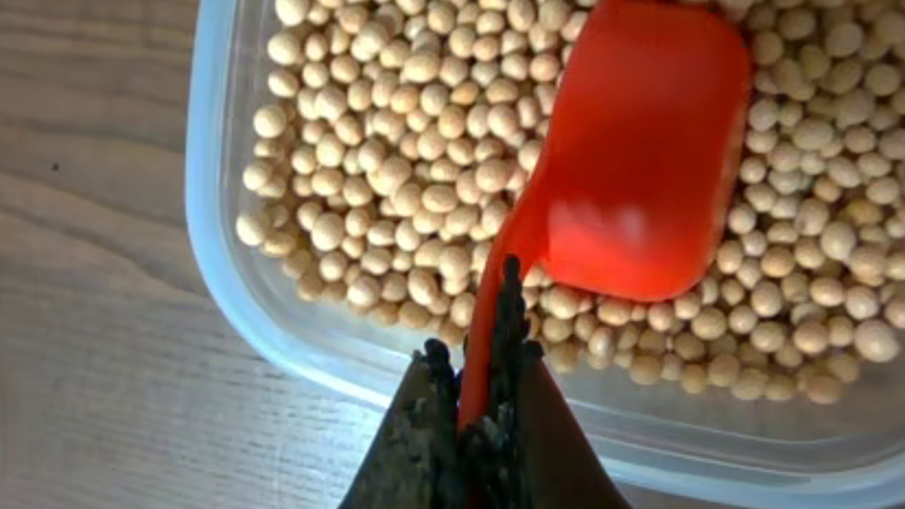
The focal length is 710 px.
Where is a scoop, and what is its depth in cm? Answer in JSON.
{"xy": [615, 223], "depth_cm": 13.0}
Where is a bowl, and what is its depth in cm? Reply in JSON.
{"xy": [794, 457], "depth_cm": 13.1}
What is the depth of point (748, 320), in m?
0.147
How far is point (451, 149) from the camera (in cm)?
14.9
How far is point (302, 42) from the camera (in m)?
0.151
